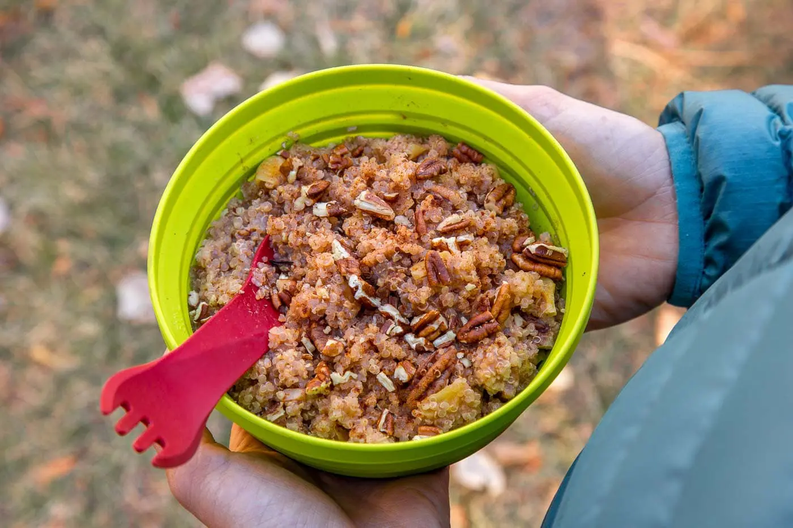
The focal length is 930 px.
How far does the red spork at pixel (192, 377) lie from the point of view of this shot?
11.8 in
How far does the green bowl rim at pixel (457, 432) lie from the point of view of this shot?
11.6 in
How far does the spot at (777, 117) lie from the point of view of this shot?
14.7 in
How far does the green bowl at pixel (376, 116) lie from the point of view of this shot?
14.2 in
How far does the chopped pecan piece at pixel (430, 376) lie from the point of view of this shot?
12.5 in
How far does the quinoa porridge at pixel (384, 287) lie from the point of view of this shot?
13.0 in
